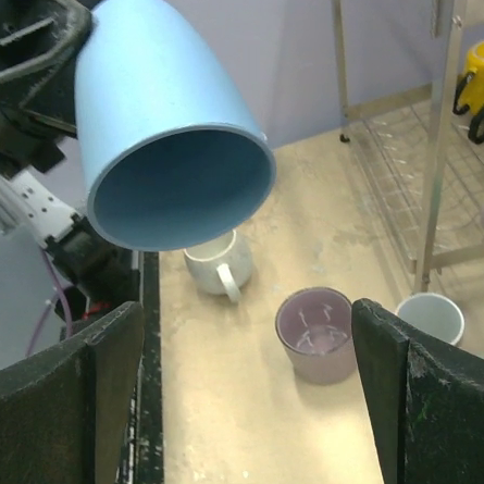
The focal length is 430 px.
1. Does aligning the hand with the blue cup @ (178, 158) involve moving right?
no
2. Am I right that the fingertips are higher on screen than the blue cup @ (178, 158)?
No.
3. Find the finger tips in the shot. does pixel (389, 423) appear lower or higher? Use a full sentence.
Pixel (389, 423) is lower in the shot.
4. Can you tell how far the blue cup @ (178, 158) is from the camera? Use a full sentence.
The z-distance from the camera to the blue cup @ (178, 158) is 0.207 m.
